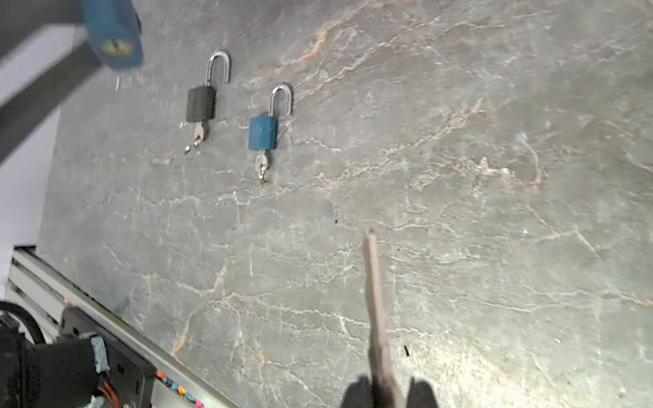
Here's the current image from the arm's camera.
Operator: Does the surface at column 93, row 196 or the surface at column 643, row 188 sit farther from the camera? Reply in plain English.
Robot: Checking the surface at column 93, row 196 against the surface at column 643, row 188, the farther from the camera turns out to be the surface at column 93, row 196.
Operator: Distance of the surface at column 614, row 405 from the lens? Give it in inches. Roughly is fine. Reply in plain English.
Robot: The z-distance from the camera to the surface at column 614, row 405 is 8 inches.
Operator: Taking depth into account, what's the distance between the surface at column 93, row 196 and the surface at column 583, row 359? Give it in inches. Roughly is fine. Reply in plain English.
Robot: distance from the surface at column 93, row 196 to the surface at column 583, row 359 is roughly 22 inches
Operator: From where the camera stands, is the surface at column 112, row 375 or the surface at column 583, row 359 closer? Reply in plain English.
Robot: Between the surface at column 583, row 359 and the surface at column 112, row 375, the nearer to the camera turns out to be the surface at column 583, row 359.
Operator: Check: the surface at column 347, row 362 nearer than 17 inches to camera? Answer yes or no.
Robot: yes
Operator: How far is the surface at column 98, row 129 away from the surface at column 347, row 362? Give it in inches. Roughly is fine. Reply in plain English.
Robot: In the real scene, the surface at column 98, row 129 and the surface at column 347, row 362 are separated by 18 inches, point to point.
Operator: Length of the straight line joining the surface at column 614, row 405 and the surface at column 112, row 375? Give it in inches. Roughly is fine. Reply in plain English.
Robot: The straight-line distance between the surface at column 614, row 405 and the surface at column 112, row 375 is 18 inches.
